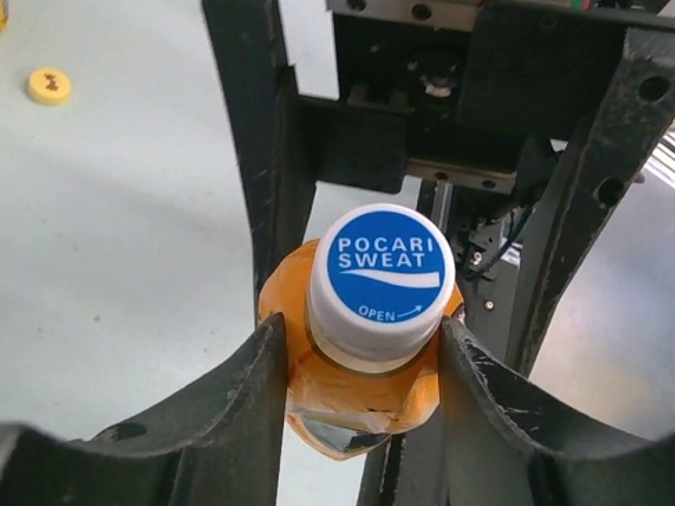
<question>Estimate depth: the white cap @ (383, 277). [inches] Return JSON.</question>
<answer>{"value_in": 4.7}</answer>
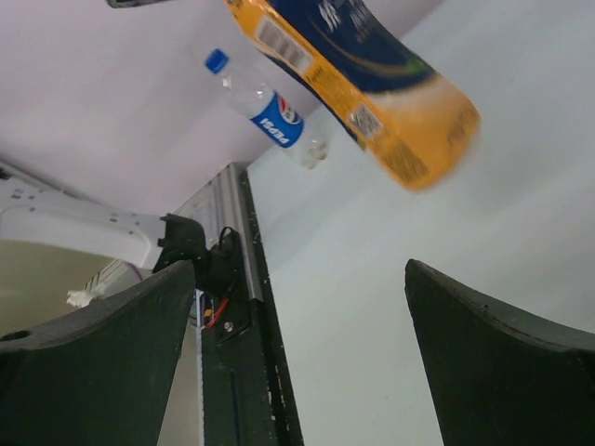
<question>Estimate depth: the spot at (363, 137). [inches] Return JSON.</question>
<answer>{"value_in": 8.8}</answer>
